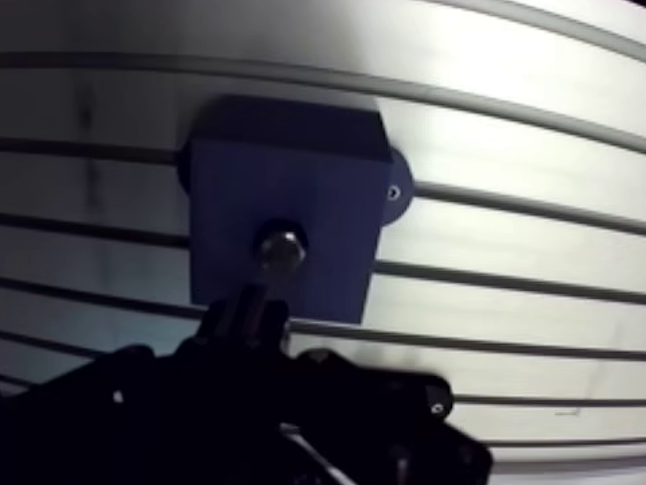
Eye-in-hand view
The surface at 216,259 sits 20.5 cm from the camera.
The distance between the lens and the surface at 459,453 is 9.4 cm.
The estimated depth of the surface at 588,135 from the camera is 24.8 cm.
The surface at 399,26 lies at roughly 22.2 cm from the camera.
